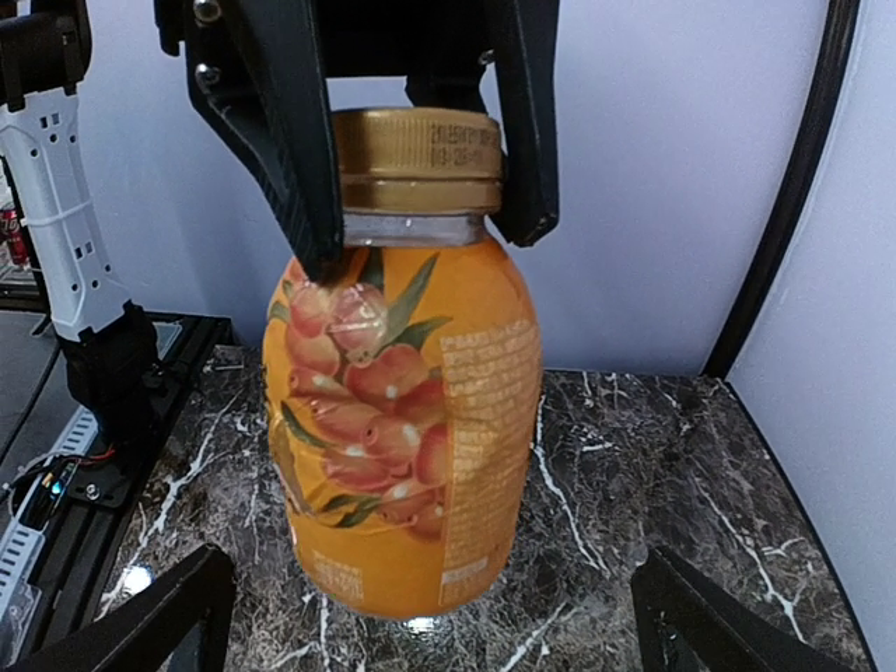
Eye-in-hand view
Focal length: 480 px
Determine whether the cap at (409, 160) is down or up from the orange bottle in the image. up
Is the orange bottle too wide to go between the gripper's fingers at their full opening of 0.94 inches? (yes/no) yes
